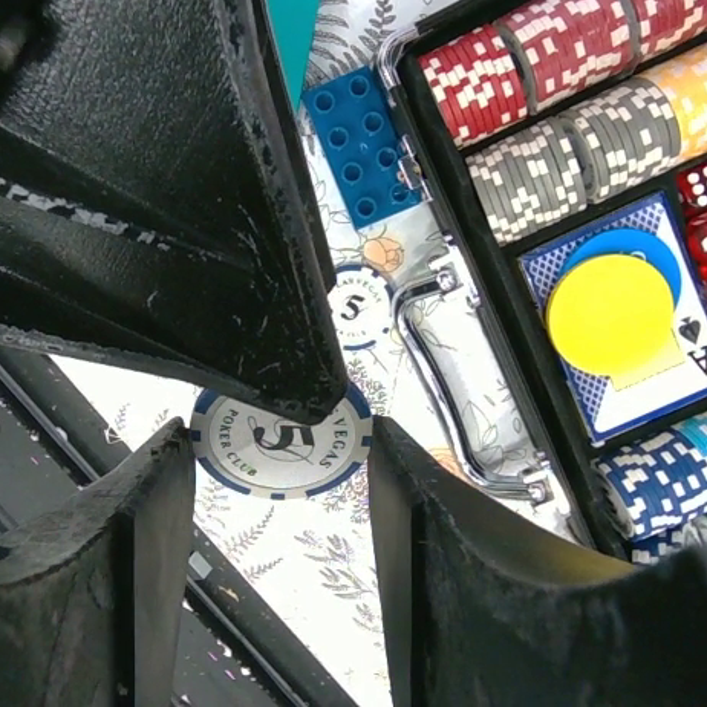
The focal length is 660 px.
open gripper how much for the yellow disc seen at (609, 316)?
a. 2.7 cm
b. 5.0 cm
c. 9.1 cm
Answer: b
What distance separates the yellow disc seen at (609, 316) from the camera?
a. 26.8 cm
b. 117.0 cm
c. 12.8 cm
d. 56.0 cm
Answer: a
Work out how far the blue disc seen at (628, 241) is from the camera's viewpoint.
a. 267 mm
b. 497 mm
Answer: a
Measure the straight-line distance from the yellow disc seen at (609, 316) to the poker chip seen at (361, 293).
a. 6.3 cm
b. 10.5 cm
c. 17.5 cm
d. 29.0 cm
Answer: b
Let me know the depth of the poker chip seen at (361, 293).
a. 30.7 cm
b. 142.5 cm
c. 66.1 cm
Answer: a
